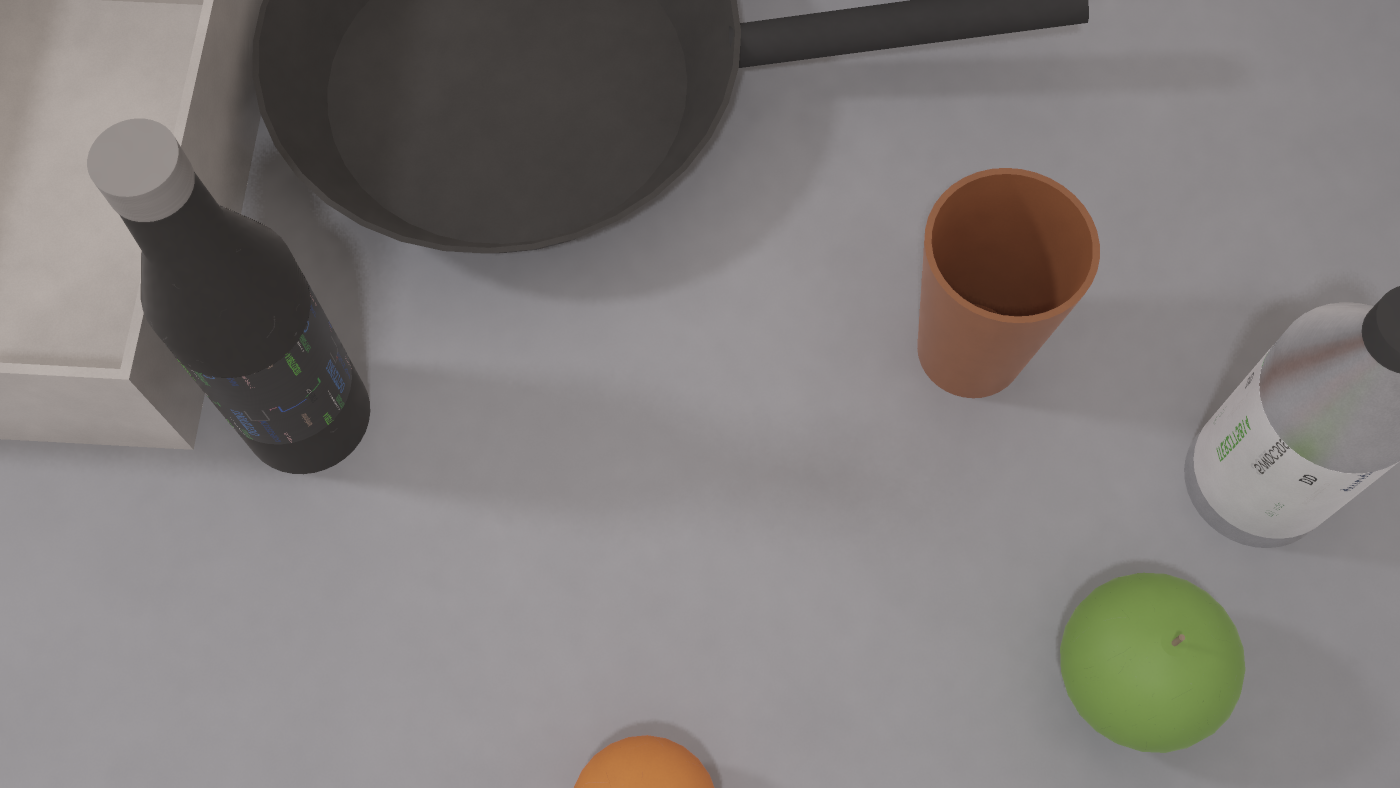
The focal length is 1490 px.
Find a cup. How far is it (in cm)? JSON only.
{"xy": [1002, 270], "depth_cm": 69.2}
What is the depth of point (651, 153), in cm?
75.5
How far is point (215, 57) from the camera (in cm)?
70.1
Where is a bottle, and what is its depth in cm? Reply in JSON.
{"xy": [232, 305], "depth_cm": 55.4}
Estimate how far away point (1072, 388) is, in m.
0.710
